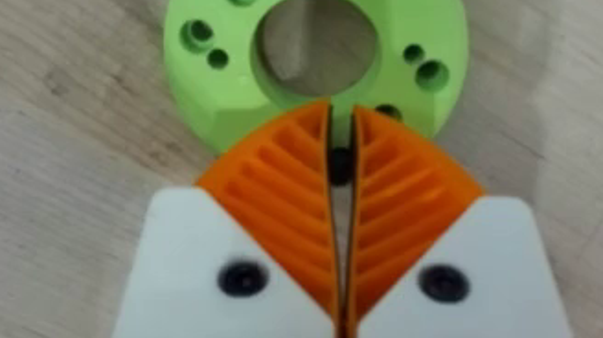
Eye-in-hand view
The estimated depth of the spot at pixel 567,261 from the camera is 0.250 meters.
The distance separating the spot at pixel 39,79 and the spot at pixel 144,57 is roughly 0.036 meters.
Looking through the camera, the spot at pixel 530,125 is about 0.230 meters away.
